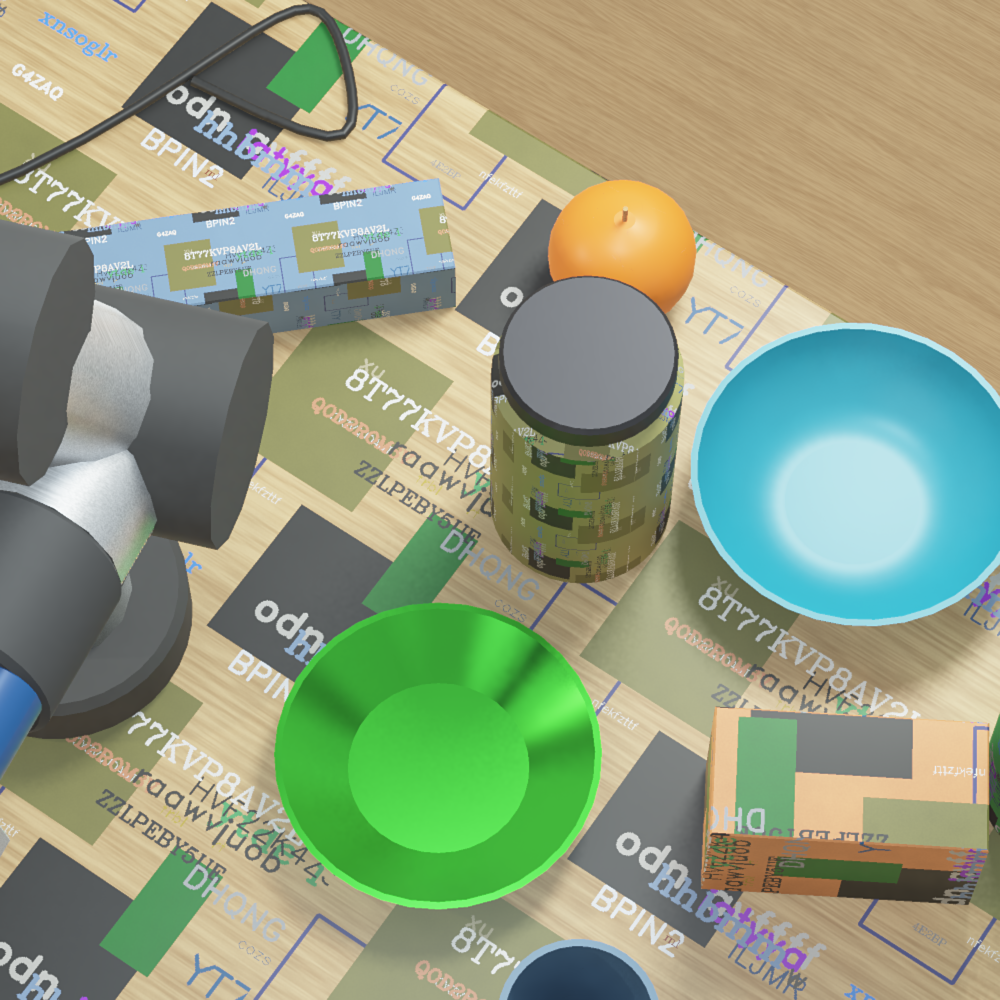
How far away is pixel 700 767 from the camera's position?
160.2cm

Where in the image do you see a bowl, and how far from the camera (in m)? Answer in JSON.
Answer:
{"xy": [853, 474], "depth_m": 1.660}

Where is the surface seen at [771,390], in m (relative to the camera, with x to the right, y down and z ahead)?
(0.125, -0.051, 1.661)

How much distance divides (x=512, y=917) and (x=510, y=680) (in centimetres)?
10.8

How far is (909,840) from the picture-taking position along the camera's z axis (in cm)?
151.2

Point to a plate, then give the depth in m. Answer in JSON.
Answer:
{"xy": [438, 755], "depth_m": 1.599}

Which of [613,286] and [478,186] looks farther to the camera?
[478,186]

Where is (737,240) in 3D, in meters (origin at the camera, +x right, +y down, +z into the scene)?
(0.164, -0.179, 2.480)

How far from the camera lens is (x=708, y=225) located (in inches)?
97.84

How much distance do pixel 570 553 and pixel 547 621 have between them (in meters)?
0.043

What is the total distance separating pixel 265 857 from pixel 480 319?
11.21 inches

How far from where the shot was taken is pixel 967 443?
5.425ft

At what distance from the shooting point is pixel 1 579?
1.327 meters

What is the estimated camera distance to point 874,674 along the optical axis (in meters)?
1.621

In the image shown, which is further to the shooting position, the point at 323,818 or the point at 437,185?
the point at 437,185

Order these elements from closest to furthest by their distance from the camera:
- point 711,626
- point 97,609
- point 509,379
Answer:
point 97,609
point 509,379
point 711,626

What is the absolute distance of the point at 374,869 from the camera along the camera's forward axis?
5.134 ft

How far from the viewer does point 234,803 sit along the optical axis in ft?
5.228

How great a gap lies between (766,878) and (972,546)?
188mm
